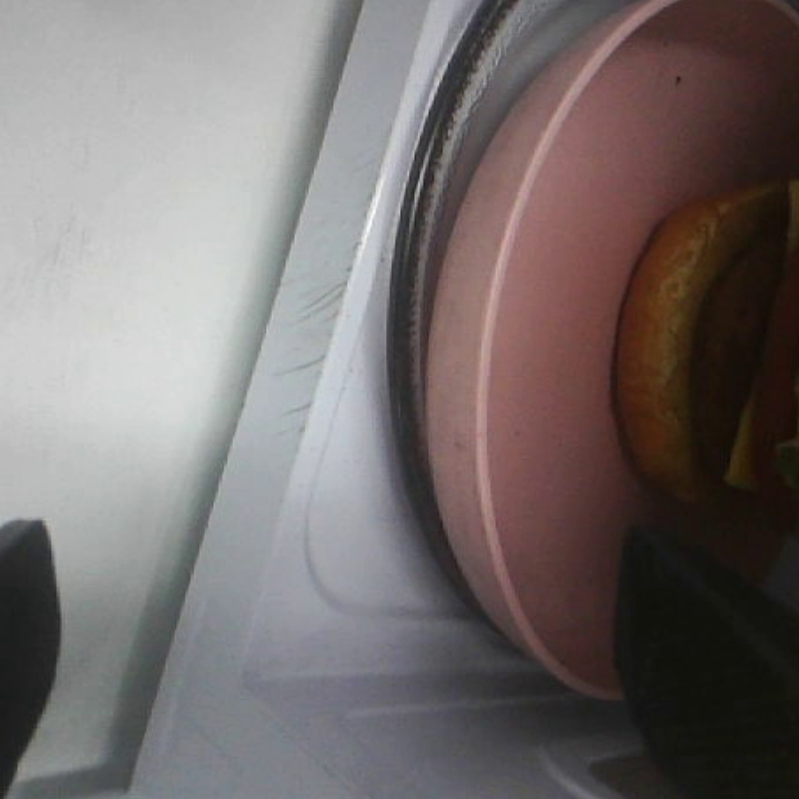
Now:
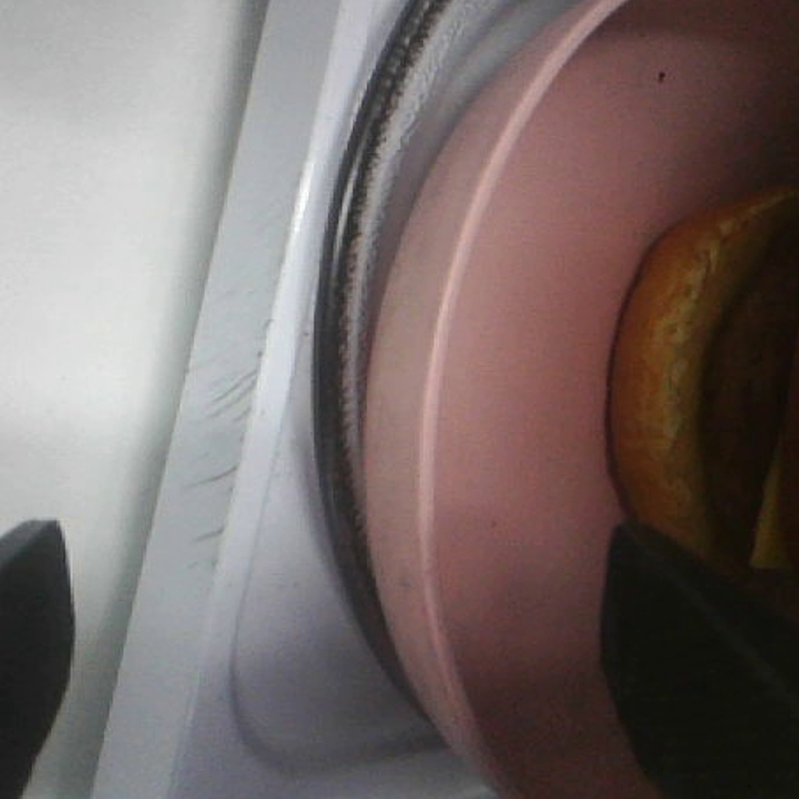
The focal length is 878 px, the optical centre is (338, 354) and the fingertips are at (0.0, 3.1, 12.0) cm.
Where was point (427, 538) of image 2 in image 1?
[482, 410]
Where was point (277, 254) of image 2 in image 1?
[367, 192]
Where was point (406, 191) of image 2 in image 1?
[470, 151]
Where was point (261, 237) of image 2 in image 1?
[353, 177]
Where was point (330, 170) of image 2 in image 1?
[415, 127]
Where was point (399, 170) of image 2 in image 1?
[468, 133]
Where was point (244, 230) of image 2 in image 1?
[337, 172]
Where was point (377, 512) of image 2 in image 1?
[434, 398]
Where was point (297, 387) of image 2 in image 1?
[376, 299]
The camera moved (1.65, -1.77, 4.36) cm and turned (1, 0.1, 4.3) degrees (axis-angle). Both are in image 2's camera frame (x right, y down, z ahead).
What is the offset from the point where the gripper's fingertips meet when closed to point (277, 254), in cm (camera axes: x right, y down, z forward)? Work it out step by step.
Match in image 1: (367, 192)
Lens distortion: small
With the camera's turn undone = (367, 192) rotated by (-1, -0.1, -4.3) degrees = (354, 206)
Shift in x = 354 - 277 = 77 px
Pixels from centre = 354 - 338 = 16 px
Depth = (focal length * move right - pixels from centre * move ahead) / shift = (878 * 1.65 - 16 * 4.36) / 77 = (1448.7 - 69.76) / 77 = 1378.94 / 77 = 17.9 cm
Right of the camera = (x - centre x) * depth / focal length = (277 - 338) * 17.9 / 878 = -1.2 cm
Down from the camera = (y - centre y) * depth / focal length = (254 - 354) * 17.9 / 878 = -2.0 cm
From the fingertips = (right, down, depth) - fingertips = (-1.2, -2.0, 17.9) - (0.0, 3.1, 12.0) = (-1.2, -5.1, 5.9) cm
Between the fingers? no
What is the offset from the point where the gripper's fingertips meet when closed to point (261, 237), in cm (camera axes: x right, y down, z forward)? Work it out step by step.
Match in image 1: (353, 177)
Lens distortion: small
With the camera's turn undone = (353, 177) rotated by (-1, -0.1, -4.3) degrees = (339, 192)
Shift in x = 339 - 261 = 78 px
Pixels from centre = 339 - 338 = 1 px
Depth = (focal length * move right - pixels from centre * move ahead) / shift = (878 * 1.65 - 1 * 4.36) / 78 = (1448.7 - 4.36) / 78 = 1444.34 / 78 = 18.5 cm
Right of the camera = (x - centre x) * depth / focal length = (261 - 338) * 18.5 / 878 = -1.6 cm
Down from the camera = (y - centre y) * depth / focal length = (237 - 354) * 18.5 / 878 = -2.5 cm
From the fingertips = (right, down, depth) - fingertips = (-1.6, -2.5, 18.5) - (0.0, 3.1, 12.0) = (-1.6, -5.6, 6.5) cm
Between the fingers? no
